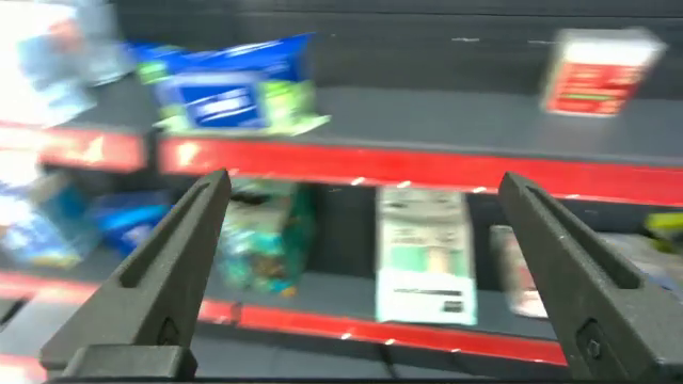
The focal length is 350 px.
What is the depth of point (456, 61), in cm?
54.2
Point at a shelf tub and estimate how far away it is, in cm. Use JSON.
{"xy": [594, 73], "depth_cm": 38.1}
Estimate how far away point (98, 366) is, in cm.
6.2
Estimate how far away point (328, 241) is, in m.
0.808
